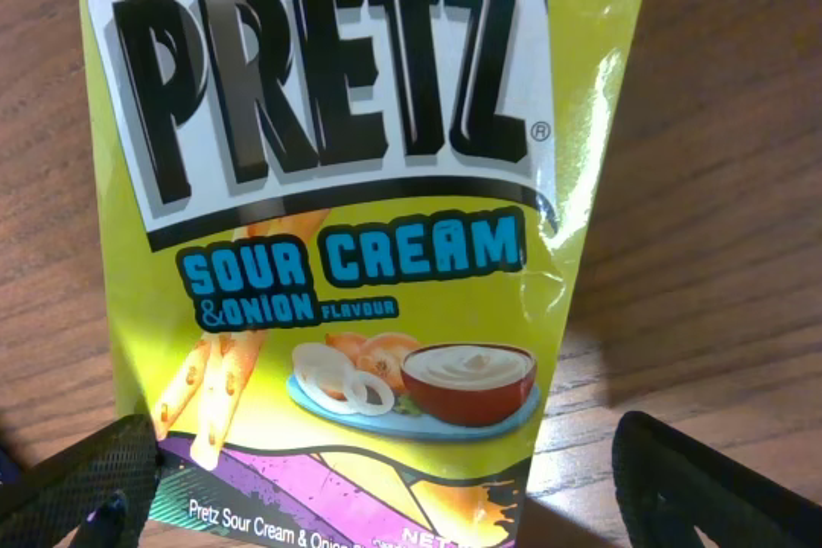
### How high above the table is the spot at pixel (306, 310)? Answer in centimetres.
3 cm

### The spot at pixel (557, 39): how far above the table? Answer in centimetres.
3 cm

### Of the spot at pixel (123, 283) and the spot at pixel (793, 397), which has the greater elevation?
the spot at pixel (123, 283)

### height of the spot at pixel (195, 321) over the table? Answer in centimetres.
3 cm

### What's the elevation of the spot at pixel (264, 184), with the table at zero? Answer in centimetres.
3 cm

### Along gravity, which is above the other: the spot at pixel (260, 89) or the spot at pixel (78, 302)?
the spot at pixel (260, 89)

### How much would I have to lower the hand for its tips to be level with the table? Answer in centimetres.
2 cm

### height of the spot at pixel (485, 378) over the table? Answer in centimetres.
3 cm

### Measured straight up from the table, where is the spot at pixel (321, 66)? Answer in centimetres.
3 cm

